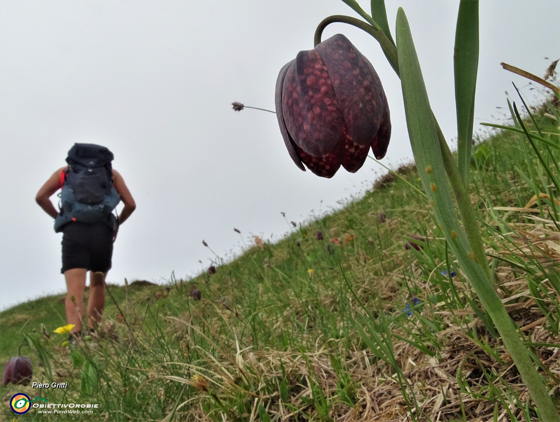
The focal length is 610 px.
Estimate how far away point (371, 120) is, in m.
1.858
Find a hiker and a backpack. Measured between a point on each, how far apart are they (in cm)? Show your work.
Hiker: pixel (85, 225), depth ≈ 480.3 cm
Backpack: pixel (88, 187), depth ≈ 474.1 cm
Gap across the image ≈ 30.2 cm
Depth gap = 480.3 - 474.1 = 6.2 cm
Distance = √(gap across the image² + depth gap²) = √(30.2² + 6.2²) = 30.8 cm
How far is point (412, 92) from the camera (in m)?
1.708
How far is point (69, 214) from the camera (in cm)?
476.4
